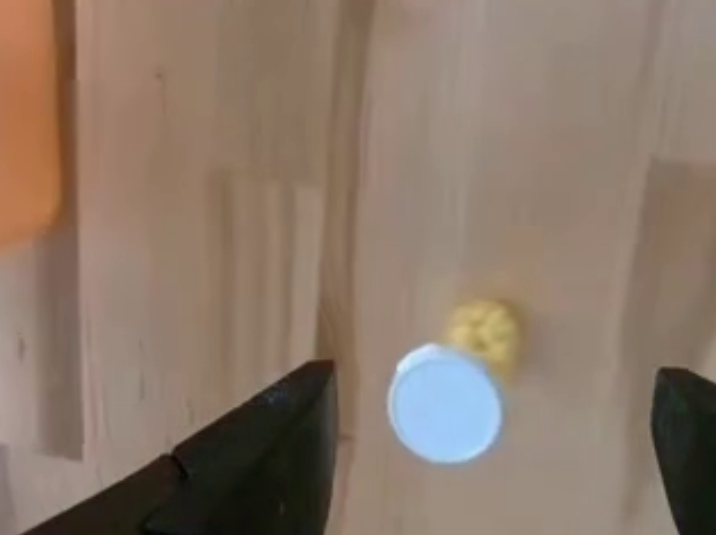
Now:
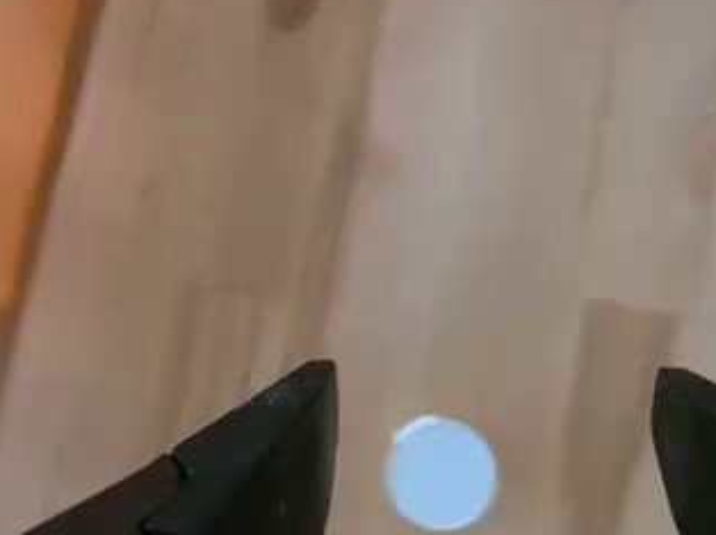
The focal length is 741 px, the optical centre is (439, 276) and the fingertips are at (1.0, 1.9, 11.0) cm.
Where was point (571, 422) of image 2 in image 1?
[630, 307]
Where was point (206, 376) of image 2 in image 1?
[251, 271]
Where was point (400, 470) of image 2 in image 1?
[405, 407]
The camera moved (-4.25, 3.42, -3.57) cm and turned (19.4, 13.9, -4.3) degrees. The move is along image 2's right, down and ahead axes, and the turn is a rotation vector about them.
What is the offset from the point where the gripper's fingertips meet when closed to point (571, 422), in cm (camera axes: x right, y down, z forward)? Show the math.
In image 1: (630, 307)
Lens distortion: small
With the camera's turn undone = (630, 307) rotated by (-19.4, -13.9, 4.3) degrees = (439, 576)
Disparity in y = 576 - 422 = 154 px
Pixels from centre = 576 - 276 = 300 px
Depth = (focal length * move down - pixels from centre * move ahead) / disparity = (741 * 3.42 - 300 * (-3.57)) / 154 = (2534.22 - (-1071)) / 154 = 3605.22 / 154 = 23.4 cm
Right of the camera = (x - centre x) * depth / focal length = (571 - 439) * 23.4 / 741 = 4.2 cm
Down from the camera = (y - centre y) * depth / focal length = (422 - 276) * 23.4 / 741 = 4.6 cm
From the fingertips = (right, down, depth) - fingertips = (4.2, 4.6, 23.4) - (1.0, 1.9, 11.0) = (3.2, 2.7, 12.4) cm
Would the fingertips close on that exact spot? no
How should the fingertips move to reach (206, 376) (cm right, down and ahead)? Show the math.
In image 1: (251, 271)
Lens distortion: small
With the camera's turn undone = (251, 271) rotated by (-19.4, -13.9, 4.3) degrees = (14, 521)
Disparity in x = 14 - 206 = -192 px
Pixels from centre = 14 - 439 = -425 px
Depth = (focal length * move right - pixels from centre * move ahead) / disparity = (741 * (-4.25) - (-425) * (-3.57)) / (-192) = (-3149.25 - 1517.25) / (-192) = -4666.5 / (-192) = 24.3 cm
Right of the camera = (x - centre x) * depth / focal length = (206 - 439) * 24.3 / 741 = -7.6 cm
Down from the camera = (y - centre y) * depth / focal length = (376 - 276) * 24.3 / 741 = 3.3 cm
From the fingertips = (right, down, depth) - fingertips = (-7.6, 3.3, 24.3) - (1.0, 1.9, 11.0) = (-8.6, 1.4, 13.3) cm
Would the fingertips close on that exact spot? no
